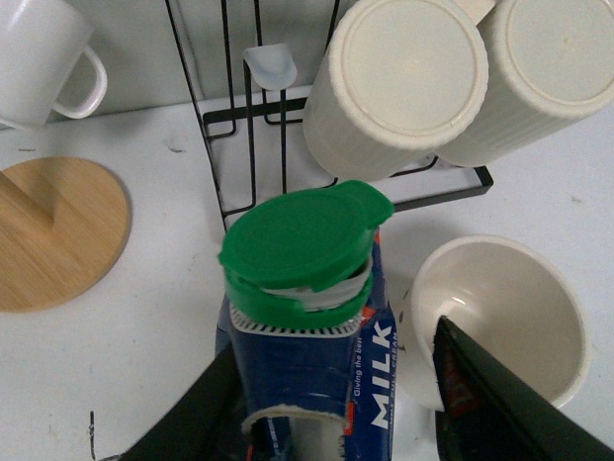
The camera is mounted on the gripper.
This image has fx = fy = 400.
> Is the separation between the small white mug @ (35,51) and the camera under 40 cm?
Yes.
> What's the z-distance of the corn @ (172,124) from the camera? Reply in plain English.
I can't find the corn in this picture.
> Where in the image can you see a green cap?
(301,239)
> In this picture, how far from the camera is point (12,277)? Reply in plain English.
Looks like 26.6 cm.
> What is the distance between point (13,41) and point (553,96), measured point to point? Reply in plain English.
They're about 25.4 cm apart.
